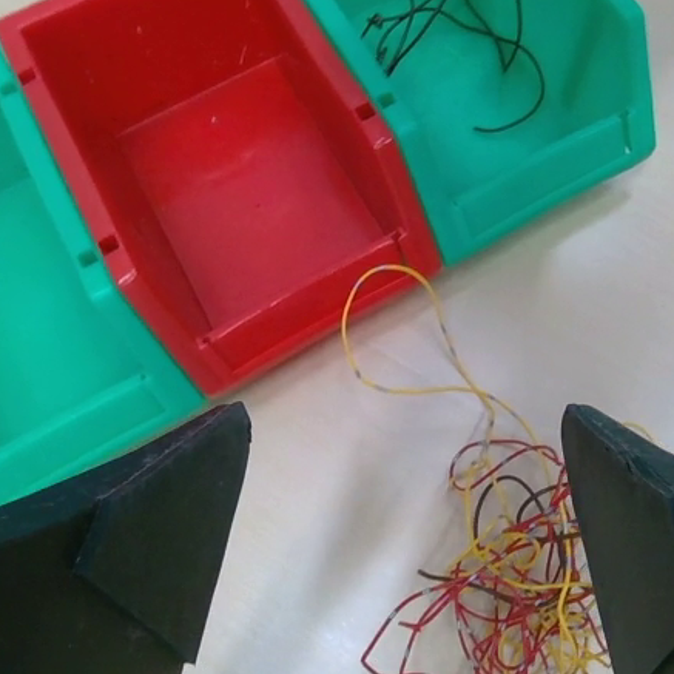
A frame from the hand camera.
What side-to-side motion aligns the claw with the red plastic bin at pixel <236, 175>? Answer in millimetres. left: 96
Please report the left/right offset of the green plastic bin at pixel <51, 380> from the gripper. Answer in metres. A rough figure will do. left: 0.18
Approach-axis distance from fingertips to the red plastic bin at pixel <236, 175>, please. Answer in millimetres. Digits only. 192
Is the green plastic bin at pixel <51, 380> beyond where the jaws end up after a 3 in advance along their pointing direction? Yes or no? Yes
